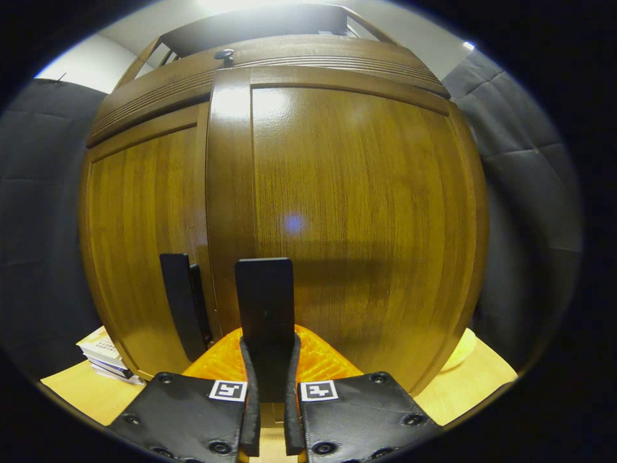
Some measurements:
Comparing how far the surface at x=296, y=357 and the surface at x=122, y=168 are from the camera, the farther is the surface at x=122, y=168.
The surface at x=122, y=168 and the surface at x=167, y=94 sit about 12.8 cm from each other.
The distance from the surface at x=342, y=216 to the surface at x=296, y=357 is 12.9 cm.
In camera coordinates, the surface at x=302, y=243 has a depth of 17.6 cm.
